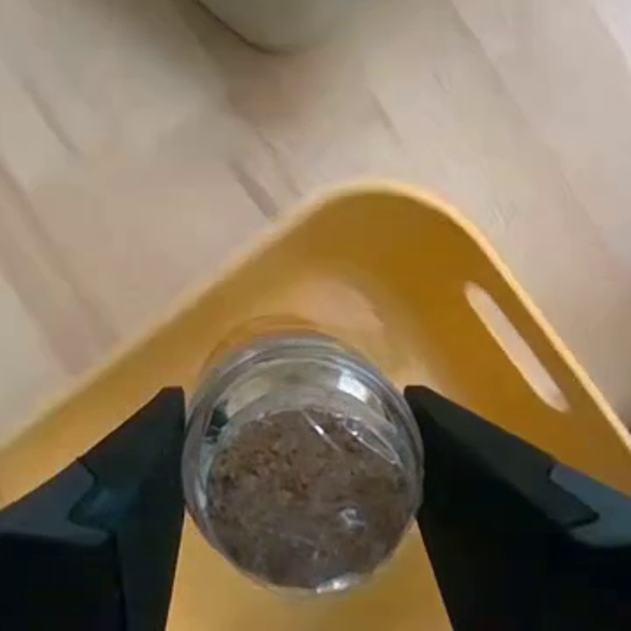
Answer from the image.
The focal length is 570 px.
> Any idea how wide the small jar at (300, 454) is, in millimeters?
roughly 38 mm
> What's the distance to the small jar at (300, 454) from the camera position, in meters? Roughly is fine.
roughly 0.08 m
